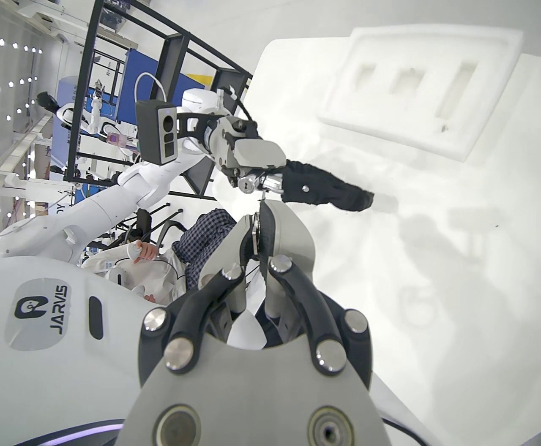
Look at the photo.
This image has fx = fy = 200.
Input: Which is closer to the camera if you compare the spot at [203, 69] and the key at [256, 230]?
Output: The key at [256, 230], by the look of it.
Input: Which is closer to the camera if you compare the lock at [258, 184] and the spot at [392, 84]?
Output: The lock at [258, 184], by the look of it.
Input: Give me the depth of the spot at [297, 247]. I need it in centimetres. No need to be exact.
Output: Its depth is about 10 cm.
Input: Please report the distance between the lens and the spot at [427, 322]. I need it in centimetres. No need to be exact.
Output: Close to 33 cm.
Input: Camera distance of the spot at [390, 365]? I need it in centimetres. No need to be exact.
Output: It's 37 cm away.
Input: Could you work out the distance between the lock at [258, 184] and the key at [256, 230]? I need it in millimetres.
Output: About 115 mm, straight-line.
